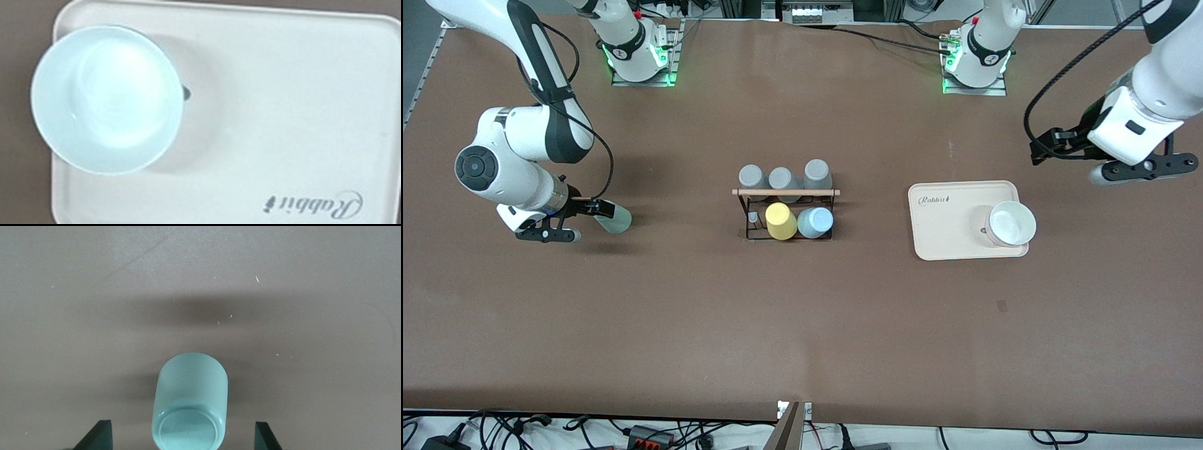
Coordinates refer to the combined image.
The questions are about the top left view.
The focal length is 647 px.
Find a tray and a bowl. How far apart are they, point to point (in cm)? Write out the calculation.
Tray: at (310, 138), depth: about 56.6 cm
Bowl: at (105, 100), depth: about 54.8 cm
Offset across the image: about 17.9 cm
Depth offset = 56.6 - 54.8 = 1.8 cm
Total distance = sqrt(offset across the image^2 + depth offset^2) = sqrt(17.9^2 + 1.8^2) = 18.0 cm
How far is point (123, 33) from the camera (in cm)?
50.4
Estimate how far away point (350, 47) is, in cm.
54.7
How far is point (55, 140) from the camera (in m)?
0.521
